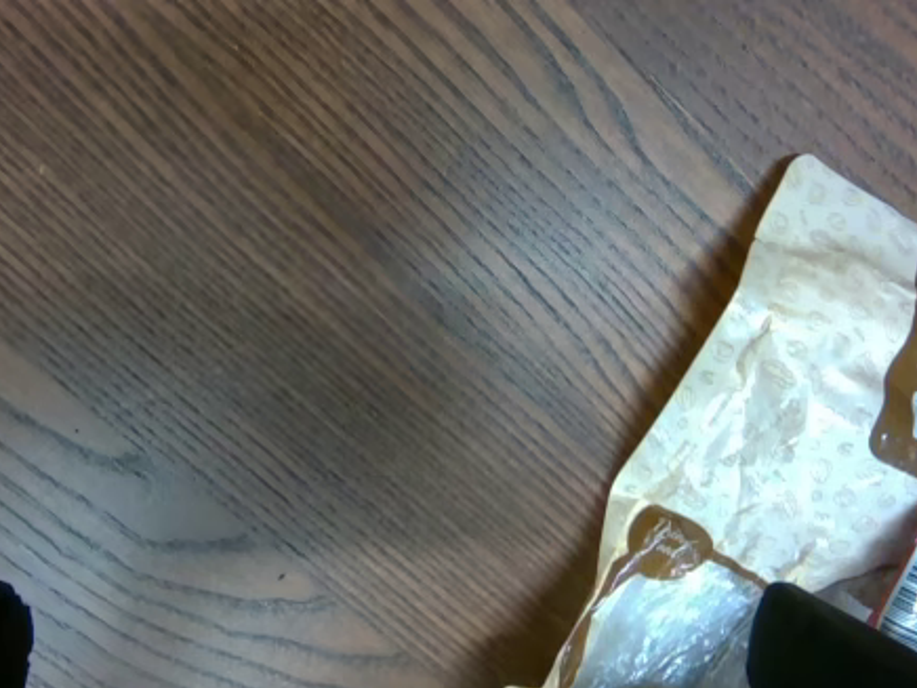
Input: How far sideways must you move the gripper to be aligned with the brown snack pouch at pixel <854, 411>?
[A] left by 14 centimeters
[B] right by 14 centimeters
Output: [B]
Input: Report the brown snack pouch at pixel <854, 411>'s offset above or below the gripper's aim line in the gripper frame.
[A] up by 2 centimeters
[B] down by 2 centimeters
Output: [B]
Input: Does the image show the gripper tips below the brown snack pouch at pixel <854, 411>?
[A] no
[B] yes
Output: [B]
